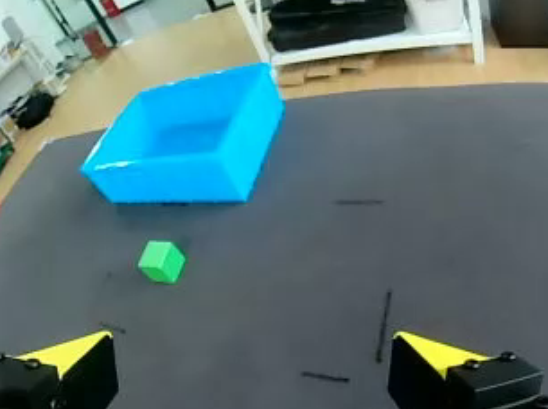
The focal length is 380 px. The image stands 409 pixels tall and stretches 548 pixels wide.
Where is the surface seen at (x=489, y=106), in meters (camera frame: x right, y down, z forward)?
(0.241, -0.110, 0.367)

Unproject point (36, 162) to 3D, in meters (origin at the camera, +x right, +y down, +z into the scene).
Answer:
(-0.541, -0.098, 0.747)

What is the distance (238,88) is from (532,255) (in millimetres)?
388

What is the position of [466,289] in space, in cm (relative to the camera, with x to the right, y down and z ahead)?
(14.4, 6.4, 25.5)

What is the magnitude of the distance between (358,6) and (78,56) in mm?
3812

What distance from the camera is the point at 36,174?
2.290ft

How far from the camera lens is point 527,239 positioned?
258mm

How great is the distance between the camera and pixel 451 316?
246 mm

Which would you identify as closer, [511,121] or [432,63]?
[511,121]

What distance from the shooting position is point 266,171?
1.395ft

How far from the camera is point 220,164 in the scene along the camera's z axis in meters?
0.361

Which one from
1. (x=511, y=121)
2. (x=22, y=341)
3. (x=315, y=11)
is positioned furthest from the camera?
(x=315, y=11)

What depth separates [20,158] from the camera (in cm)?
293.3

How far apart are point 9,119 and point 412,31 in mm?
4168

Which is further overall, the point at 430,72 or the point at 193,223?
the point at 430,72

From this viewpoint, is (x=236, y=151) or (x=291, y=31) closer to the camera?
(x=236, y=151)

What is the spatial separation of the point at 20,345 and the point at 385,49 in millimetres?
1822

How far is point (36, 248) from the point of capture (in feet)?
1.659

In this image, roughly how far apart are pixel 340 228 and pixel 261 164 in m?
0.140

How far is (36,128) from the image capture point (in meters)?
3.299

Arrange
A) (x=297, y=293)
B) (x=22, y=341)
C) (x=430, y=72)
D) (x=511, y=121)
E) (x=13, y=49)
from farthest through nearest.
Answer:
(x=13, y=49)
(x=430, y=72)
(x=22, y=341)
(x=511, y=121)
(x=297, y=293)

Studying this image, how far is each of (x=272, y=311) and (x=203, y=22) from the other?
3.530 m

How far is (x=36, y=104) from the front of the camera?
133.71 inches
